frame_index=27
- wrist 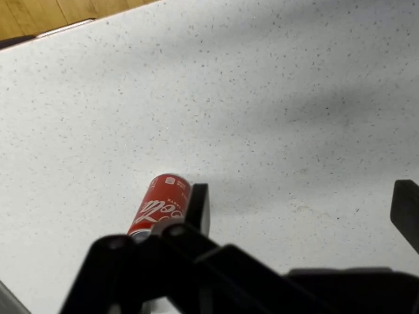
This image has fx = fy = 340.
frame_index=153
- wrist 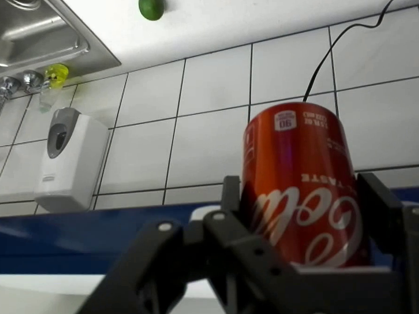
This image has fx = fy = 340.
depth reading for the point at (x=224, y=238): 108 millimeters
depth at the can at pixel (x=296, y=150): 148 millimeters
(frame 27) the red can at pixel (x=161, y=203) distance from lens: 395 millimeters
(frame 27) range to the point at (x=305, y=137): 395 millimeters
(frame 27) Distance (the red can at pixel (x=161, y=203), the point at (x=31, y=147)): 192 millimeters
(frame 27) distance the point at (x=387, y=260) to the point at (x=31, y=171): 512 millimeters
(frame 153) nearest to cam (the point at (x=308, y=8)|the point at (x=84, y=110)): the point at (x=308, y=8)
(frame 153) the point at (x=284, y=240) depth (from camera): 128 millimeters
